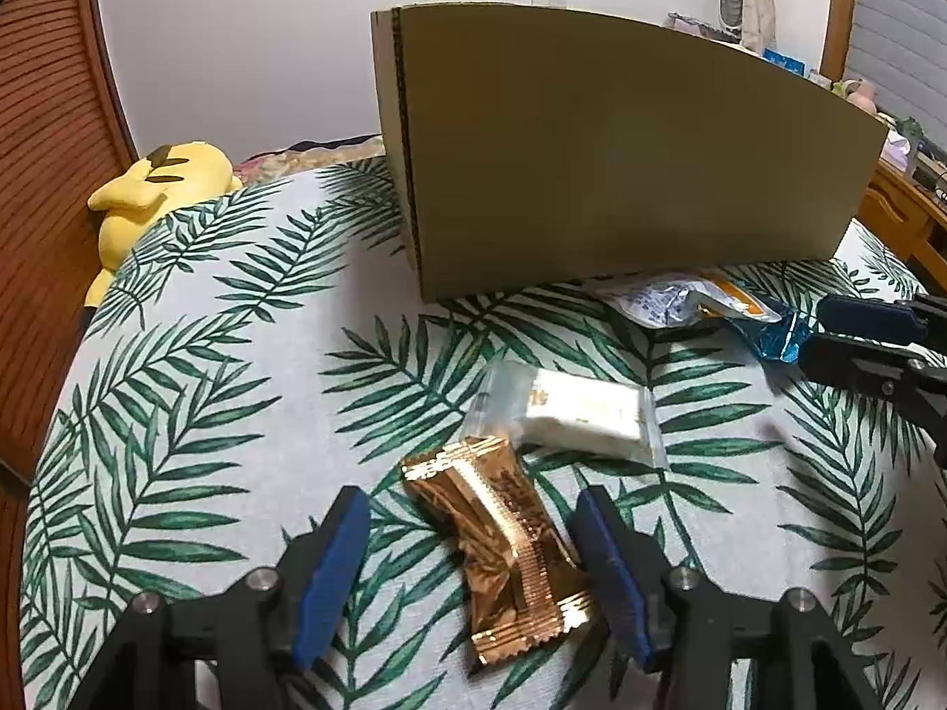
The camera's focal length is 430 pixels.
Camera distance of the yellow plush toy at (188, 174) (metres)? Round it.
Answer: 0.66 metres
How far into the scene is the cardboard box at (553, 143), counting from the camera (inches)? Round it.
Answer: 5 inches
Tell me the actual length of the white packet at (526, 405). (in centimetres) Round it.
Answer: 6 centimetres
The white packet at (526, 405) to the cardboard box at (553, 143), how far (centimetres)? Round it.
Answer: 9 centimetres
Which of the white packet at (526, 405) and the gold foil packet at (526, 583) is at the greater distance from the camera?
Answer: the white packet
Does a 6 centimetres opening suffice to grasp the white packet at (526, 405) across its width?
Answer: yes
